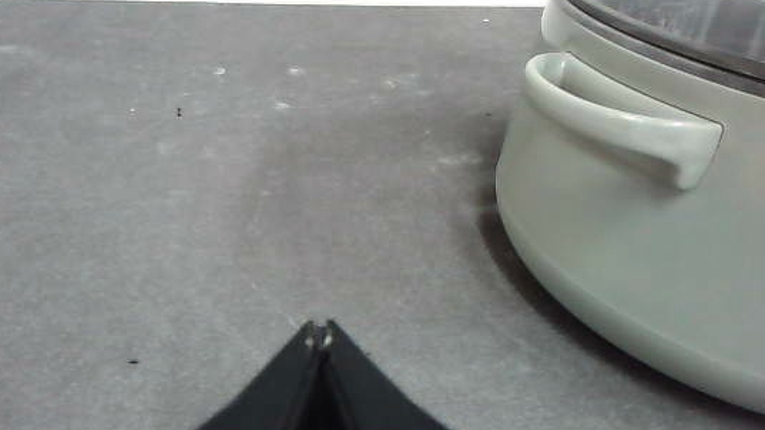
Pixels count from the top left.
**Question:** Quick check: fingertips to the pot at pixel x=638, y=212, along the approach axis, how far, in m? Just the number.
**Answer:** 0.10

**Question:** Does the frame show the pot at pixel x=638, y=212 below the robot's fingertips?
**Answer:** no

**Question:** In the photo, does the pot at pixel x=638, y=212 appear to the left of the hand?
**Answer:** no

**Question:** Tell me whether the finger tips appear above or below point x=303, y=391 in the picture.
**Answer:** above

